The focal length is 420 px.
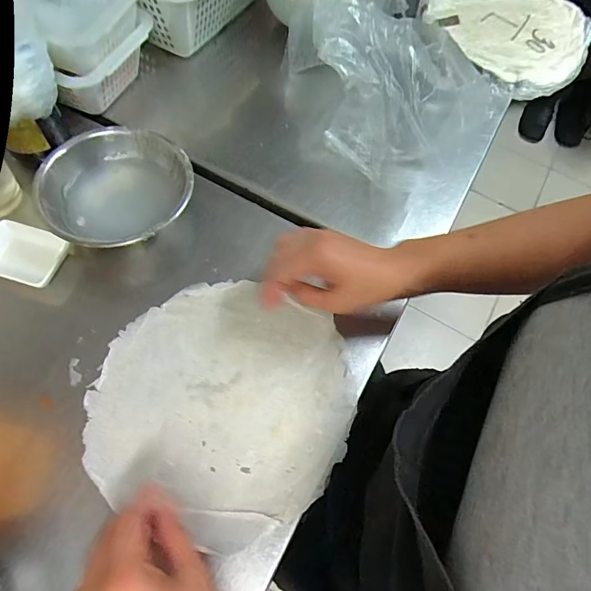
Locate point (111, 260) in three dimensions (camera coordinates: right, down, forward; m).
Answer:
(-0.207, -0.039, 0.469)

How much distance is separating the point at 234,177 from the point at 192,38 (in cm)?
22.8

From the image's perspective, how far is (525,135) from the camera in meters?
1.83

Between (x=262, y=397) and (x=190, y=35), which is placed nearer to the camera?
(x=262, y=397)

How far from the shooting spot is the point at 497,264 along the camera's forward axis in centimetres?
36.5

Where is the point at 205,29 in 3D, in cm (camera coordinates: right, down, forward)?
(-13.0, -38.1, 59.7)

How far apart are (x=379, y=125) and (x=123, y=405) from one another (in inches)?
17.36

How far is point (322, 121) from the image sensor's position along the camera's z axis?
655mm

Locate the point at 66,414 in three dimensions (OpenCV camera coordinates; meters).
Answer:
(-0.209, 0.109, 0.381)

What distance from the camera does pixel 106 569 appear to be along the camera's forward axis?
246 mm

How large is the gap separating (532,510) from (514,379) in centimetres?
6.9

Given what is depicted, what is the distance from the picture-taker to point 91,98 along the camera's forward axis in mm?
514

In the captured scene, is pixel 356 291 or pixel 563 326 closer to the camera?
pixel 563 326

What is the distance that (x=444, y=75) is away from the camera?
490 millimetres

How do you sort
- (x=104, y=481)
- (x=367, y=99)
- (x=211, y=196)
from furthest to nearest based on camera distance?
(x=367, y=99) > (x=211, y=196) > (x=104, y=481)

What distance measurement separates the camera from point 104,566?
0.817 ft

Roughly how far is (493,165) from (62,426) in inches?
71.25

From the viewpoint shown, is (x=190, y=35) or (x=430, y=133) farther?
(x=190, y=35)

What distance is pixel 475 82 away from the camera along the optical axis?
16.93 inches

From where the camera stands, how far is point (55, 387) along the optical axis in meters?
0.39

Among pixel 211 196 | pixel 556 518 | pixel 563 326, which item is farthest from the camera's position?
pixel 211 196

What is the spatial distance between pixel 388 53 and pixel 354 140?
0.351 ft

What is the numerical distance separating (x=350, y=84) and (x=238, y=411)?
42.6 centimetres
